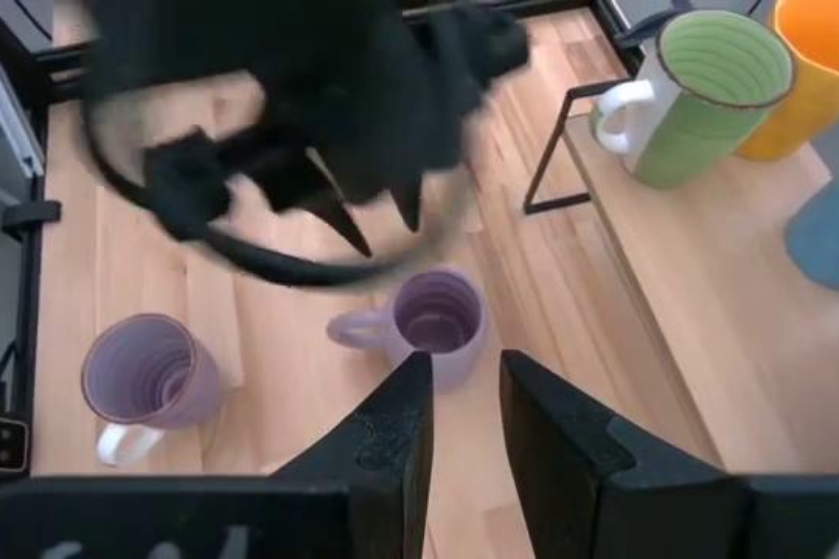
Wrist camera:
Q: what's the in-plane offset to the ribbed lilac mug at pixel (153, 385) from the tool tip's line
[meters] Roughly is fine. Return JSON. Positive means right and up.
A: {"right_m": -0.25, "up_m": -0.19}
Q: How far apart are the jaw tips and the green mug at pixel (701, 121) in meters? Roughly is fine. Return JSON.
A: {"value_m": 0.29}
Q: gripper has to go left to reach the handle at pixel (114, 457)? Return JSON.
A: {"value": true}
